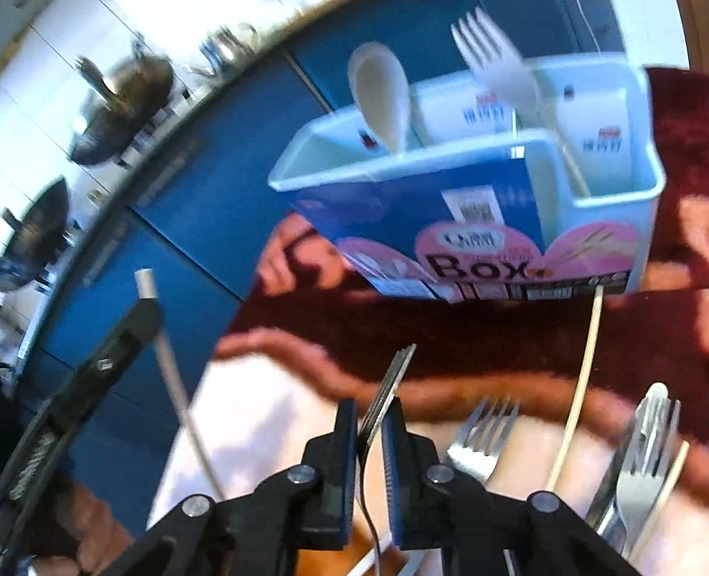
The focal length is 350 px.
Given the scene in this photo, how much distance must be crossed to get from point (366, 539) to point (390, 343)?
0.119 metres

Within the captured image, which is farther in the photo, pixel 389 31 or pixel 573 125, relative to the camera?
pixel 389 31

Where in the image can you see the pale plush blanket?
(701, 565)

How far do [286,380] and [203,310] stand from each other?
48.0 centimetres

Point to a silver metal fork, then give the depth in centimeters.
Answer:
[385,396], 11.7 centimeters

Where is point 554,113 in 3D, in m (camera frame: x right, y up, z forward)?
(0.097, 0.090, 0.134)

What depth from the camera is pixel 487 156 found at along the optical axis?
103 millimetres

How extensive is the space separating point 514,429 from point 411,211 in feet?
0.364

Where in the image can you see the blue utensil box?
(612,222)

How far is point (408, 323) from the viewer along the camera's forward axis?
21.5 centimetres

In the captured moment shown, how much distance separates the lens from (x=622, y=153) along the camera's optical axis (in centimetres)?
13.1

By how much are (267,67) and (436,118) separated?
1.562 ft

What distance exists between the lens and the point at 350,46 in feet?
1.728

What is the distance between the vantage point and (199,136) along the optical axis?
1.641ft

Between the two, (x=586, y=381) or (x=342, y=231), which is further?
(x=342, y=231)

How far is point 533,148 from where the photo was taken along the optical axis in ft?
0.314

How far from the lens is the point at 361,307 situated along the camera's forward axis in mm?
248

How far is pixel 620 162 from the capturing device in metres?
0.135

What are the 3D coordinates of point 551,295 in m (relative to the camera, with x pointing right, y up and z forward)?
(0.108, -0.002, 0.168)

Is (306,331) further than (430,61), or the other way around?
(430,61)
